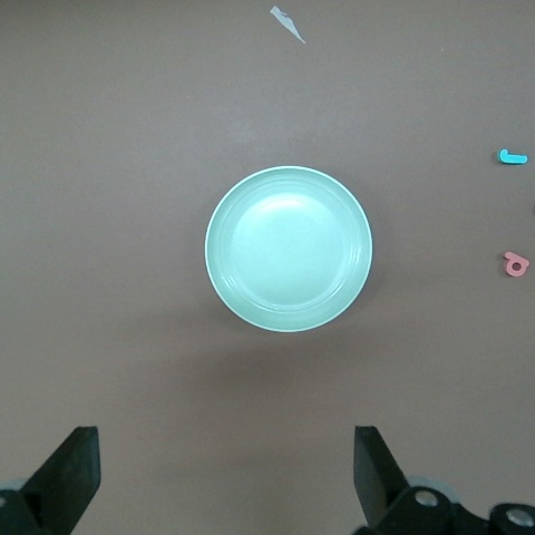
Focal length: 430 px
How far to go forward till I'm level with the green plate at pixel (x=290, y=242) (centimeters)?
37.4

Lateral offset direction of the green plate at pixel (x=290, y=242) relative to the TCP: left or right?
right

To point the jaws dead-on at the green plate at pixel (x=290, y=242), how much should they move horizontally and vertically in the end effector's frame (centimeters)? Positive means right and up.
[5.2, 6.6]

